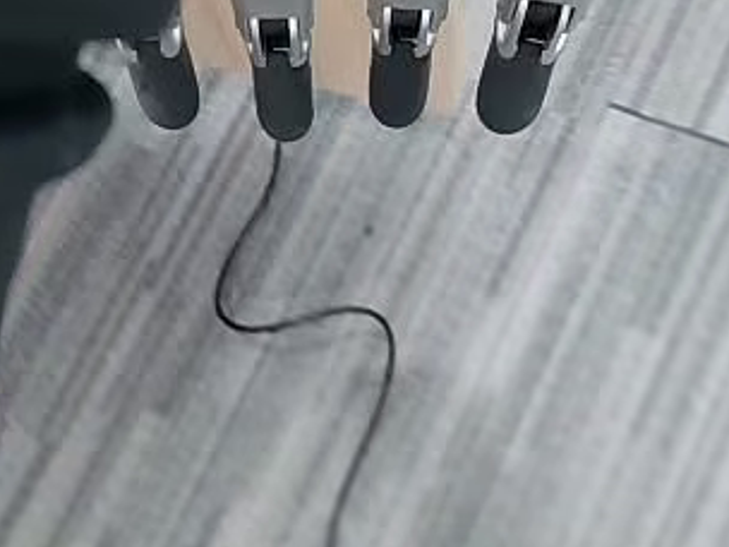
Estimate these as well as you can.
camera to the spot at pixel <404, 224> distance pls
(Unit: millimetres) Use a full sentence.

The distance between the lens and the spot at pixel <404, 224> is 692 mm.

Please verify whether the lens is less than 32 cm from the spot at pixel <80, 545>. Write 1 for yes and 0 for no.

0

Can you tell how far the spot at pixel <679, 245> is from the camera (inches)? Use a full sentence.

The spot at pixel <679, 245> lies at roughly 26.7 in from the camera.

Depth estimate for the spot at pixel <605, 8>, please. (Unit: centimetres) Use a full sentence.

The depth of the spot at pixel <605, 8> is 73.7 cm.

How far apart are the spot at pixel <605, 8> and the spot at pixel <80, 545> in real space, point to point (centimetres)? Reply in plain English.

Straight-line distance, the spot at pixel <605, 8> to the spot at pixel <80, 545>: 67.0 cm.

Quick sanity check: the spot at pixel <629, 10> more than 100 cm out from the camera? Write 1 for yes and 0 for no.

0

